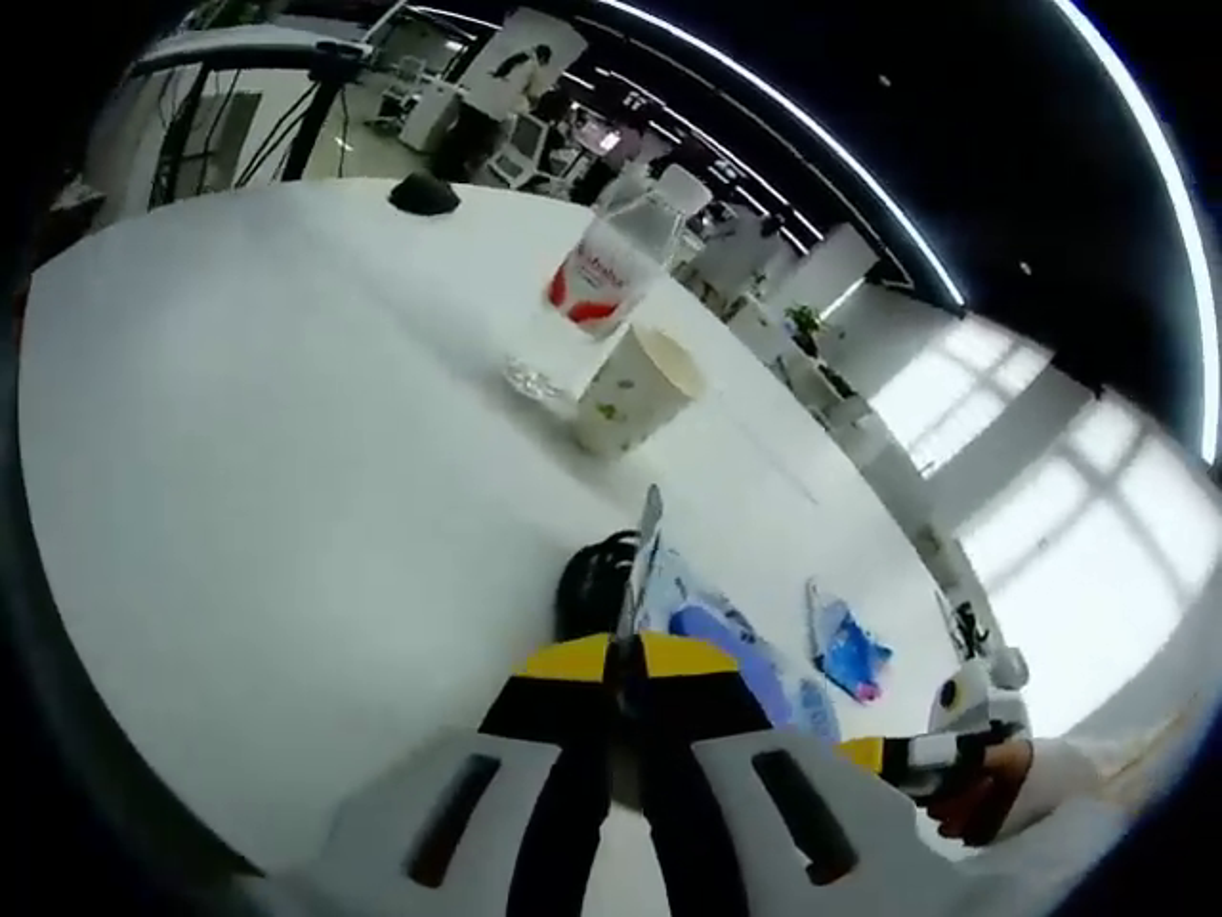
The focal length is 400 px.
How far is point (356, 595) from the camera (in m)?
0.12
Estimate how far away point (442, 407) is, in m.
0.21
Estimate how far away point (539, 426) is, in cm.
26.2
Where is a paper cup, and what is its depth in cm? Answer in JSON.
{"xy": [646, 381], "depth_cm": 23.5}
